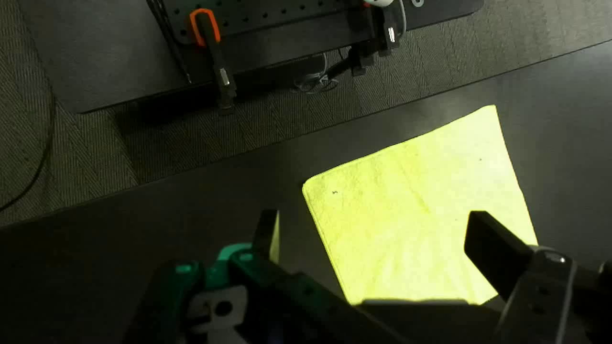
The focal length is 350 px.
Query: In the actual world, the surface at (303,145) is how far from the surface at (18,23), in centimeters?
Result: 112.9 centimeters
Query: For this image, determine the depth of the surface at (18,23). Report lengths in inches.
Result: 42.5 inches
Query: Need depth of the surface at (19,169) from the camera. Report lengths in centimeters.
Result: 111.2 centimeters
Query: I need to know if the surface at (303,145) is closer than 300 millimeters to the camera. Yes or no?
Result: no
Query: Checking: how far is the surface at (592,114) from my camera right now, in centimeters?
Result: 64.0 centimeters
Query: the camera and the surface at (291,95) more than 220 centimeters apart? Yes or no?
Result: no
